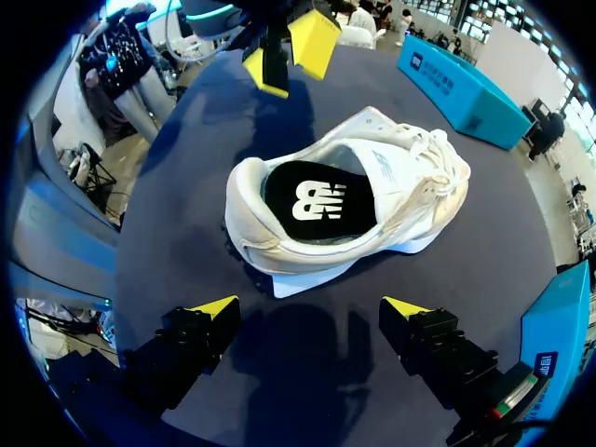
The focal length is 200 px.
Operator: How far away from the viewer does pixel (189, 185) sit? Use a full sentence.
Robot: Pixel (189, 185) sits 22.7cm from the camera.
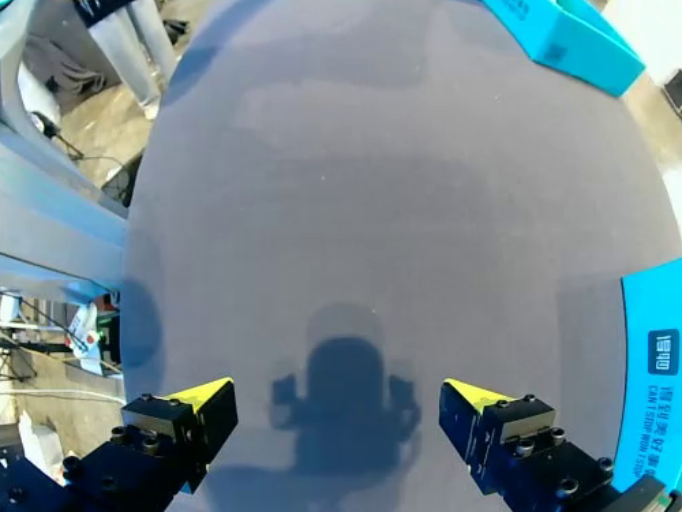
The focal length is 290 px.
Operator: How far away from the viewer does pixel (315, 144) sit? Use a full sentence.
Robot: Pixel (315, 144) sits 30.3cm from the camera.
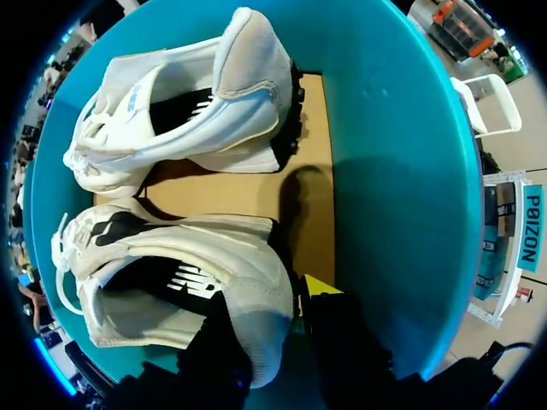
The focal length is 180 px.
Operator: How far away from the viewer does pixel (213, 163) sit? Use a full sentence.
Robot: Pixel (213, 163) sits 14.4cm from the camera.
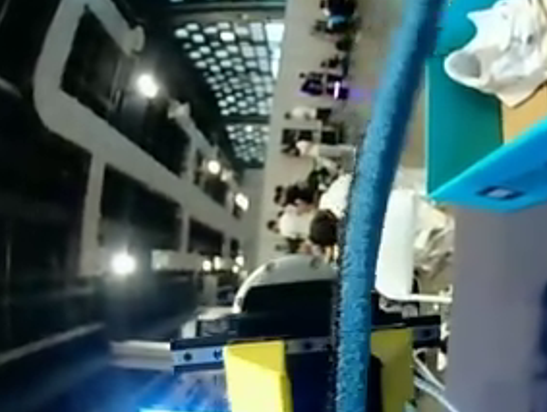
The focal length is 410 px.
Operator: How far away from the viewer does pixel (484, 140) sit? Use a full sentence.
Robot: Pixel (484, 140) sits 60.0cm from the camera.
